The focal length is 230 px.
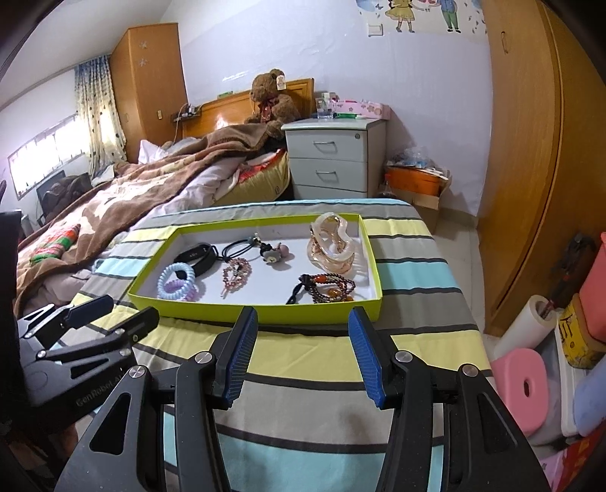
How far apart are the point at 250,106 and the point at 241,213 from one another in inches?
57.67

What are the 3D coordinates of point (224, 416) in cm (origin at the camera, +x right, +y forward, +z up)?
(-6.1, 14.4, -12.8)

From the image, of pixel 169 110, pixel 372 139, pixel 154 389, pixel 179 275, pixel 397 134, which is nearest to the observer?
pixel 154 389

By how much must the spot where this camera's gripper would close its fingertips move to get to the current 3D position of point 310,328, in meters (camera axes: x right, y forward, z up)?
(0.007, 0.079, -0.032)

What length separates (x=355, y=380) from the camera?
16.2 centimetres

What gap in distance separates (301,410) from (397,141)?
1374 millimetres

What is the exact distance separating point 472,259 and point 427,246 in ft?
3.106

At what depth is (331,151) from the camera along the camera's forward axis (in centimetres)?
93.7

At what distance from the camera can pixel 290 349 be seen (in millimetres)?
192

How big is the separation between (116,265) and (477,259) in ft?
4.460

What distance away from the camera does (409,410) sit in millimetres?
51

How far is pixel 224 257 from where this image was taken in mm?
297

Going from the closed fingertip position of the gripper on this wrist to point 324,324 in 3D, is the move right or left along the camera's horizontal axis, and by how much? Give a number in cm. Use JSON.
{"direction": "right", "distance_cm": 2.0}

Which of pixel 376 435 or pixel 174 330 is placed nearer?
pixel 376 435

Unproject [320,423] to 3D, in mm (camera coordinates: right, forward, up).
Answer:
(14, 137, -124)

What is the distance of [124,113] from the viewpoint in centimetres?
158.3

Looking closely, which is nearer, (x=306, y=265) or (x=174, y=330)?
(x=174, y=330)

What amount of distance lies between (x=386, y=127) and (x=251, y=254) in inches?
47.61

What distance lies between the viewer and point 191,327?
0.219 m

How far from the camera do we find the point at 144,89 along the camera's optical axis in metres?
1.368

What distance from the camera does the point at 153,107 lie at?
153.0cm

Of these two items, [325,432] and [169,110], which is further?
[169,110]

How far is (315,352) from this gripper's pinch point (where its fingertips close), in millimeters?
77

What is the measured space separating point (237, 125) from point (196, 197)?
0.638m

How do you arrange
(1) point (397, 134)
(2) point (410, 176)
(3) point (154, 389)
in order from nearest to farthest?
(3) point (154, 389)
(2) point (410, 176)
(1) point (397, 134)

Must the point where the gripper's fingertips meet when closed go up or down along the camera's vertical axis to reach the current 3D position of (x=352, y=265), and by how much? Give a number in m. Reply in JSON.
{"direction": "up", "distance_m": 0.024}

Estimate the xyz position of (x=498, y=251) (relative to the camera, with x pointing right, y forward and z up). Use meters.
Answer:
(0.754, 0.656, 0.011)
